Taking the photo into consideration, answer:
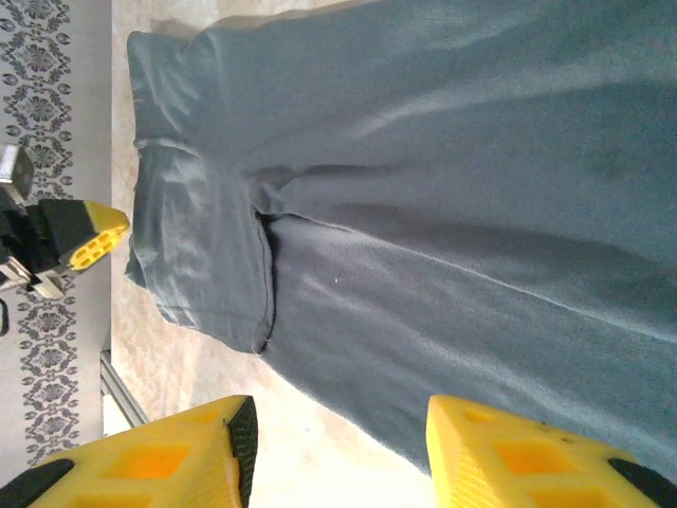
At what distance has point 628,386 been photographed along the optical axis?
0.491ft

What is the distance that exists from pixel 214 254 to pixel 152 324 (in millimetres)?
207

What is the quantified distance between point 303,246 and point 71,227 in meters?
0.228

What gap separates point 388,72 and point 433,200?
2.86 inches

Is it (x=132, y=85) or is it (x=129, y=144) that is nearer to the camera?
(x=132, y=85)

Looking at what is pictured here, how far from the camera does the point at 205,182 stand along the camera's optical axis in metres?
0.347

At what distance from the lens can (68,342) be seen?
0.630m

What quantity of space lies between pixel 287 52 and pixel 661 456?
0.282 m

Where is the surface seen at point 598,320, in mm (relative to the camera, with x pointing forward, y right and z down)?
(156, 98, 23)

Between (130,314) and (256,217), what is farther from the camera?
(130,314)

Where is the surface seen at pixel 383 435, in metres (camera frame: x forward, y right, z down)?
(0.236, 0.025, 0.101)

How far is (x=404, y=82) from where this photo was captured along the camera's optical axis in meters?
0.209

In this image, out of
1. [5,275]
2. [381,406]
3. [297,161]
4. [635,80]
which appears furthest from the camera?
[5,275]

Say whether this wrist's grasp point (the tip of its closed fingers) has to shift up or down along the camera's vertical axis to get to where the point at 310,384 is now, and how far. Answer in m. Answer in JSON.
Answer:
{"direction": "down", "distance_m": 0.048}

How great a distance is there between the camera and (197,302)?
37.6 centimetres

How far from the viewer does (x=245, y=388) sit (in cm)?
35.1

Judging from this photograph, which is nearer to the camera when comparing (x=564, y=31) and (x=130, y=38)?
(x=564, y=31)

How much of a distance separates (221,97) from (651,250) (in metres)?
0.307

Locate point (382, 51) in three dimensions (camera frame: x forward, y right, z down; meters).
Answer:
(0.217, 0.023, -0.109)

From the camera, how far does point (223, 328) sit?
351 millimetres

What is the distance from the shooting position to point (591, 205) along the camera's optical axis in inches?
6.08

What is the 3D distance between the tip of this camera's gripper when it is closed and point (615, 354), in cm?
11.8

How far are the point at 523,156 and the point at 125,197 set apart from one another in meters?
0.493

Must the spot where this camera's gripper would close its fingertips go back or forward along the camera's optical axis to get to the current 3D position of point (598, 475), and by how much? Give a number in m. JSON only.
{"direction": "back", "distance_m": 0.034}

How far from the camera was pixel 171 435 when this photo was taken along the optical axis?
72 millimetres

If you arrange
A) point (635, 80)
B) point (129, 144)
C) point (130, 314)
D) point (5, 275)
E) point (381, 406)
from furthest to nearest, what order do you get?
point (130, 314), point (129, 144), point (5, 275), point (381, 406), point (635, 80)

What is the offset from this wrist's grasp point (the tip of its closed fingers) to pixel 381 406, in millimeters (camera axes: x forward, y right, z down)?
(141, 23, 48)
